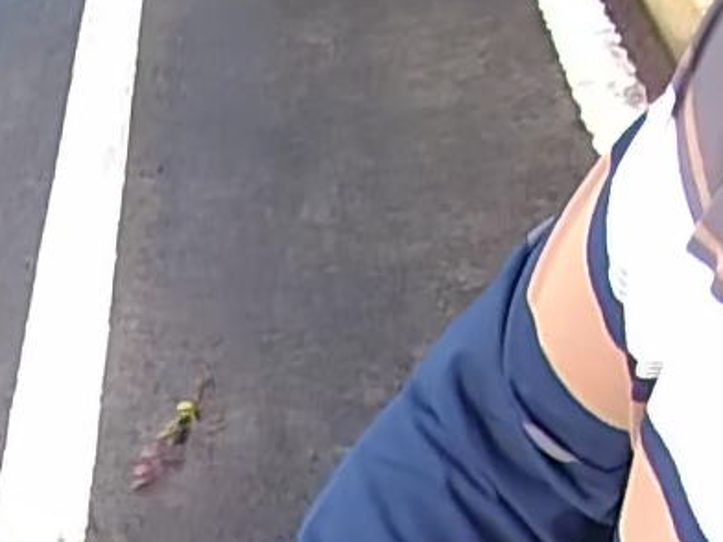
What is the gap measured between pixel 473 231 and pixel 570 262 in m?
2.005

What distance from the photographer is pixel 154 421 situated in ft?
6.164

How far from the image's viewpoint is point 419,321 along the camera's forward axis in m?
2.131

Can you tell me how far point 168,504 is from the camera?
1773 mm

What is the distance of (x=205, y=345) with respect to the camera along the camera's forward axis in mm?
2035

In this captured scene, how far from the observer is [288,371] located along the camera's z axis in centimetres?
200.1

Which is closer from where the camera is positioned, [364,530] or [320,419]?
[364,530]

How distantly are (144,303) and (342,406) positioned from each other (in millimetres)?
551

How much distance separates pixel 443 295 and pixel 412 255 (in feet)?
0.588

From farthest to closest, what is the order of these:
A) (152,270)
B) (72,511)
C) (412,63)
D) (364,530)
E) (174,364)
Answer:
(412,63) > (152,270) > (174,364) > (72,511) > (364,530)

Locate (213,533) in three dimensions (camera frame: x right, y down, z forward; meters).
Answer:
(-0.244, 0.431, 1.752)

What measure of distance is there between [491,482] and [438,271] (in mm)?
1854

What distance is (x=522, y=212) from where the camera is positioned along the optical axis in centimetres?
242.7

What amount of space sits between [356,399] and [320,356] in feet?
0.464

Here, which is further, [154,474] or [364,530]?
[154,474]

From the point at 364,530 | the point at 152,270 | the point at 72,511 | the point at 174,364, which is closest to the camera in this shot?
the point at 364,530

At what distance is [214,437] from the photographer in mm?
1850

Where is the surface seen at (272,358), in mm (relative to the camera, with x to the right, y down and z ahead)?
(-171, 167, 2034)

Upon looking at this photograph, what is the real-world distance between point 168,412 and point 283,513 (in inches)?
11.19

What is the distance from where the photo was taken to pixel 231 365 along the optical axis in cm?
200.6

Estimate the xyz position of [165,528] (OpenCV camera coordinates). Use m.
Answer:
(-0.322, 0.422, 1.749)

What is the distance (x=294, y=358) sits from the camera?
203.5cm

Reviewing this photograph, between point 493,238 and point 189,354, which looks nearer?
point 189,354
